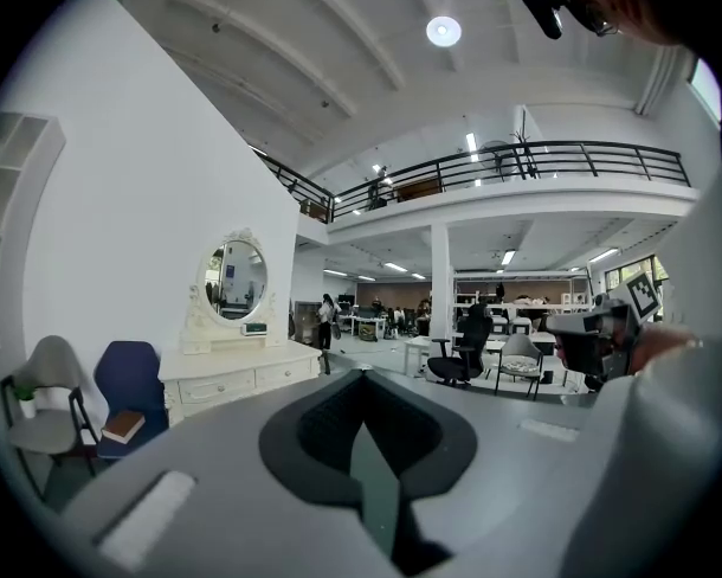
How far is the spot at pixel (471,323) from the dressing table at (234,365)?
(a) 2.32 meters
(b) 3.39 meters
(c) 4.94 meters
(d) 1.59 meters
a
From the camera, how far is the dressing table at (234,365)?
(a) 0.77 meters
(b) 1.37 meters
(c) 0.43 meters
a
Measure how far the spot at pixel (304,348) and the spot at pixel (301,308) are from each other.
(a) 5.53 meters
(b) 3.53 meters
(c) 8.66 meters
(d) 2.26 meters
b
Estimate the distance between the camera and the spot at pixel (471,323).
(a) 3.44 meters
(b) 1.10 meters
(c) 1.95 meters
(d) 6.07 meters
c
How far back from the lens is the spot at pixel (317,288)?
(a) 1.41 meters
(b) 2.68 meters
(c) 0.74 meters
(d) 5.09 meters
d
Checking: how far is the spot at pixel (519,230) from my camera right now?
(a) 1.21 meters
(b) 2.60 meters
b
